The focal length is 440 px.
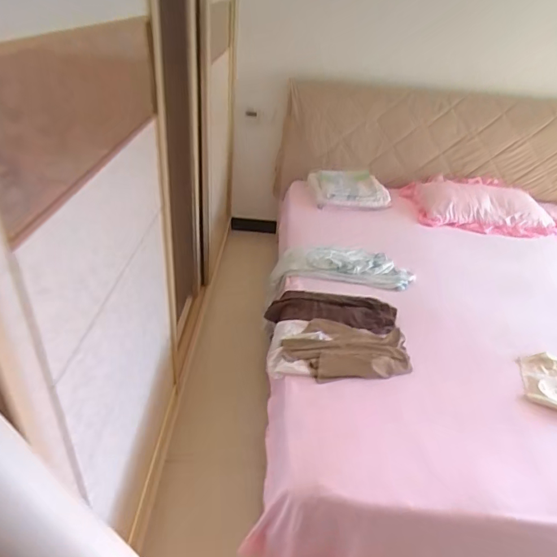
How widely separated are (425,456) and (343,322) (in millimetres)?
526

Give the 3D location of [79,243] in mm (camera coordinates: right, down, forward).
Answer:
(-335, -60, 735)

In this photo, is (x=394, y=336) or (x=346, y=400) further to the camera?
(x=394, y=336)

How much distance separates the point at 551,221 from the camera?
7.636ft

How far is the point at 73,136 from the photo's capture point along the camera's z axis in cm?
78.2

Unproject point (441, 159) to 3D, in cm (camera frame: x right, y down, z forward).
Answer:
(97.5, -71.5, 260.6)

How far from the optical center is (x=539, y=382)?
1346mm

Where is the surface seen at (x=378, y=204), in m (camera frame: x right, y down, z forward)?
(0.536, -0.394, 2.327)

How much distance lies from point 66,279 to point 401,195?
219.6 cm

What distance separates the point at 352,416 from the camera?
1188 mm

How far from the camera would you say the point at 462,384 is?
1315 mm

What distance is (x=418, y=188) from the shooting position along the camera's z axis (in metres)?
2.573

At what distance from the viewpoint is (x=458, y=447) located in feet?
3.697

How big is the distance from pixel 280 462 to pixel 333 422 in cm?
17.8

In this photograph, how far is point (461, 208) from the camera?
2.312 meters

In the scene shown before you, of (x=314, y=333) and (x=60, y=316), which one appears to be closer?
(x=60, y=316)

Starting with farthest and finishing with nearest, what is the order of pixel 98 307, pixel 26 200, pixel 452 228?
pixel 452 228
pixel 98 307
pixel 26 200

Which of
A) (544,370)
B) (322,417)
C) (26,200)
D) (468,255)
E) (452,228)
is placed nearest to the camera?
(26,200)

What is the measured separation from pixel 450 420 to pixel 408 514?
0.988ft

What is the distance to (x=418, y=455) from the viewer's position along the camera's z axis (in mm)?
1106

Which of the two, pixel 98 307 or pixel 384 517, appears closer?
pixel 98 307

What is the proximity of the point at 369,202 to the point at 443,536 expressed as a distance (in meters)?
1.621

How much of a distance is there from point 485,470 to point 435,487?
0.145 m
